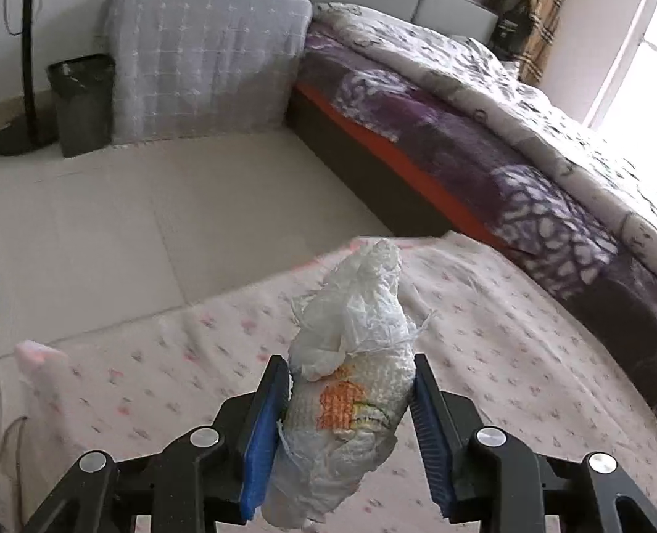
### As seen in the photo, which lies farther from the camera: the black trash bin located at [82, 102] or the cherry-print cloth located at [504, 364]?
The black trash bin

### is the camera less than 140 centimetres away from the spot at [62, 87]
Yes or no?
Yes

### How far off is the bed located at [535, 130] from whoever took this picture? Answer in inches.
Approximately 32.0 inches

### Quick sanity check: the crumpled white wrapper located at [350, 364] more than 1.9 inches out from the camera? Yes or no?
Yes

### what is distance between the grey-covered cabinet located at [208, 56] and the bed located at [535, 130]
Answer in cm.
Approximately 97.7 centimetres

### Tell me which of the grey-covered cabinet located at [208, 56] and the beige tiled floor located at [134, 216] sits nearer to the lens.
The beige tiled floor

